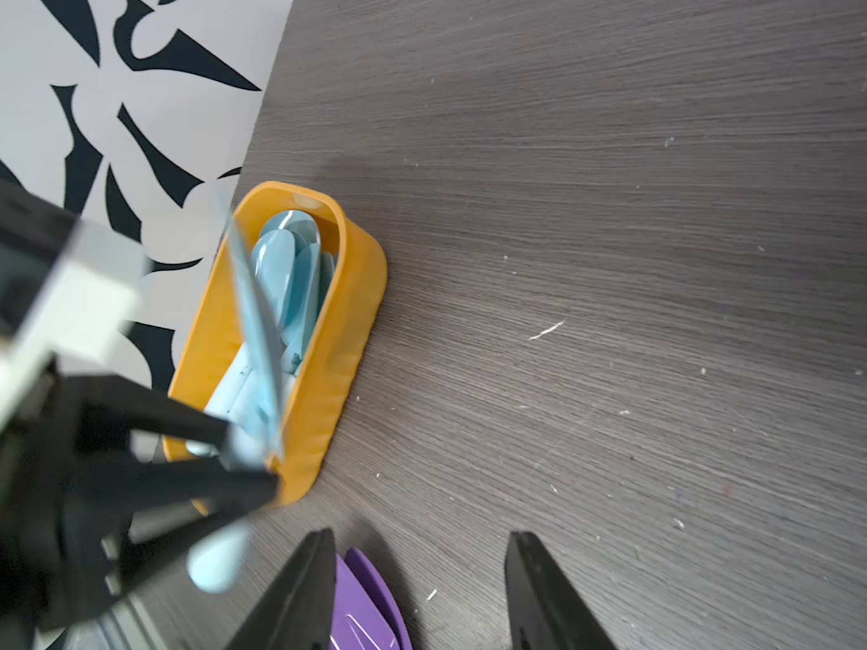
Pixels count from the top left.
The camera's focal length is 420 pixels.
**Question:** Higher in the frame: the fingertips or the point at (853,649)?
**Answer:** In the frame, the fingertips appear higher than the point at (853,649).

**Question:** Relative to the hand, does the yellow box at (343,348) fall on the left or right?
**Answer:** Left, I think.

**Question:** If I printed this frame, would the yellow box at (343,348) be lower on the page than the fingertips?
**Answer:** No.

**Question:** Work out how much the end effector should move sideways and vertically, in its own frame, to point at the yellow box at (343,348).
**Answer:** The gripper should go 65 mm to the left and 78 mm down.

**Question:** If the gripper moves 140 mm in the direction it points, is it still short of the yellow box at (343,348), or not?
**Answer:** Yes.

